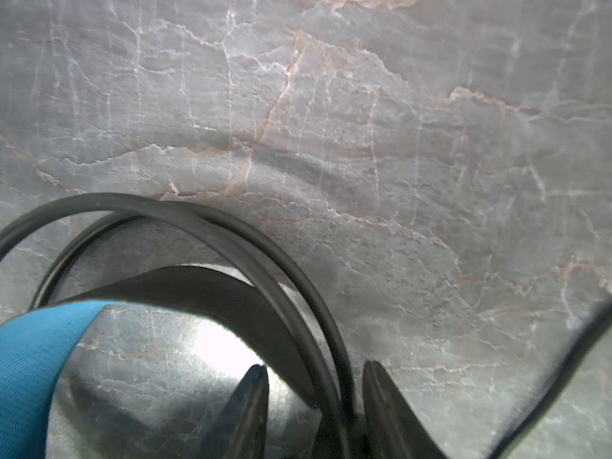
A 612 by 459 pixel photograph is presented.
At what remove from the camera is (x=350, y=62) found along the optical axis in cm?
10.6

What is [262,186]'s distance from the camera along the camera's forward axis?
0.387 feet

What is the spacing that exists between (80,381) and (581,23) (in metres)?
0.278

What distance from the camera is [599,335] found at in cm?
10.2

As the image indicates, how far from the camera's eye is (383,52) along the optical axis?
0.340 ft

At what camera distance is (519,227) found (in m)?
0.103

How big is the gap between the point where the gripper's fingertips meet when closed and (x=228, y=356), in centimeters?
5.5

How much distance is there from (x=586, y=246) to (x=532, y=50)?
7.5 cm

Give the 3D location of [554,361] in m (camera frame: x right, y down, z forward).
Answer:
(0.106, 0.053, 0.106)

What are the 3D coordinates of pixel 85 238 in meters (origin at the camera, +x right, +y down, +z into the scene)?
(-0.112, 0.004, 0.134)

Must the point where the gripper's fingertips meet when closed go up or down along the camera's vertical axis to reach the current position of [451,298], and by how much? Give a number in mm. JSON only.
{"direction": "up", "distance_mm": 22}

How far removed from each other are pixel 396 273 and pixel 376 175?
4.1 cm

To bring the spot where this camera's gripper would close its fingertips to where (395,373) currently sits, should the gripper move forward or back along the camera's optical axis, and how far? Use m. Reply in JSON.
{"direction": "forward", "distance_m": 0.023}

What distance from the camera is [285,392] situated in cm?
12.8

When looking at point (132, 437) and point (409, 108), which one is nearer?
point (409, 108)

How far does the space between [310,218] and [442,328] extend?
0.075 m

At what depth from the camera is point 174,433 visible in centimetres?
14.1

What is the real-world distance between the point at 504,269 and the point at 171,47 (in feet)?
0.563

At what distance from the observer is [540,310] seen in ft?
0.344

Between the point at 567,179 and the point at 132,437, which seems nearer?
the point at 567,179

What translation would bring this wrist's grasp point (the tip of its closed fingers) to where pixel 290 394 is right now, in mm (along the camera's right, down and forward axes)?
(-9, 26, 33)

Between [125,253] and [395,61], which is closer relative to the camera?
[395,61]

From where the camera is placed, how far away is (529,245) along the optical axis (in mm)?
103

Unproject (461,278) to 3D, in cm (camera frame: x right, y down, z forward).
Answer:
(6.7, 2.0, 10.9)

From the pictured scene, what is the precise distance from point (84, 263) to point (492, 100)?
0.668 feet
